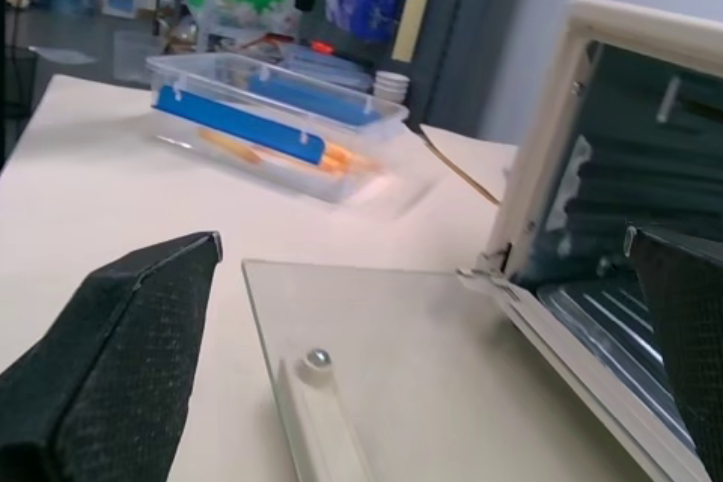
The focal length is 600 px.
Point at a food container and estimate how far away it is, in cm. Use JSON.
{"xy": [314, 136], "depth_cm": 46.1}
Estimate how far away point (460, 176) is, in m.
0.628
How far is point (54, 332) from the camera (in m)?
0.065
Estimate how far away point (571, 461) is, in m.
0.253
